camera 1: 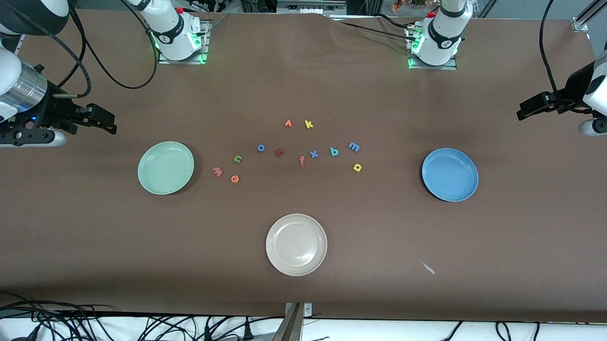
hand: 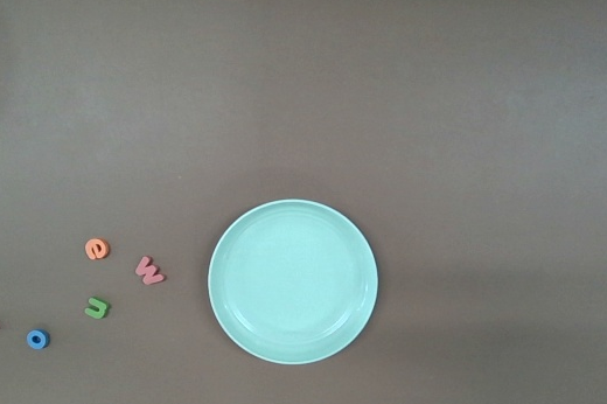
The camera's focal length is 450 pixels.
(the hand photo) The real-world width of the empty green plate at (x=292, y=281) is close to 0.198 m.
